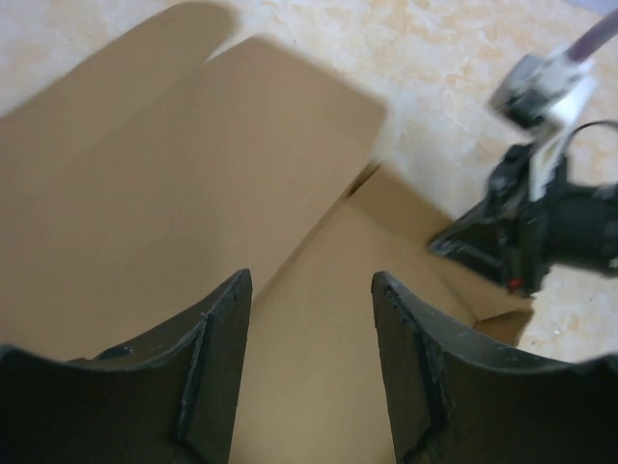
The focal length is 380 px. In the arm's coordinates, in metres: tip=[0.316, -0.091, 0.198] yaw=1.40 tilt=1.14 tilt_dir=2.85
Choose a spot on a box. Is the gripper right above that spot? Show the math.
Box: at (164, 171)
Where the gripper would land: (264, 308)
Offset right in the picture: about -0.084 m
Offset up in the picture: about 0.096 m
Picture right, in the arm's axes = (cos(yaw), sin(yaw)) = (cos(1.40), sin(1.40)) = (0.170, 0.985)
Picture up, in the arm's axes = (-sin(yaw), cos(yaw)) = (-0.985, 0.170)
Move = offset right * picture right + offset up * picture up = -0.084 * (0.170, 0.985) + 0.096 * (-0.985, 0.170) = (-0.109, -0.066) m
New position = tip + move = (0.316, -0.091) + (-0.109, -0.066) = (0.207, -0.157) m
Distance to move = sqrt((-0.109)^2 + (-0.066)^2) = 0.127 m
Lined up (within 0.02 m)? 0.127 >= 0.02, so no
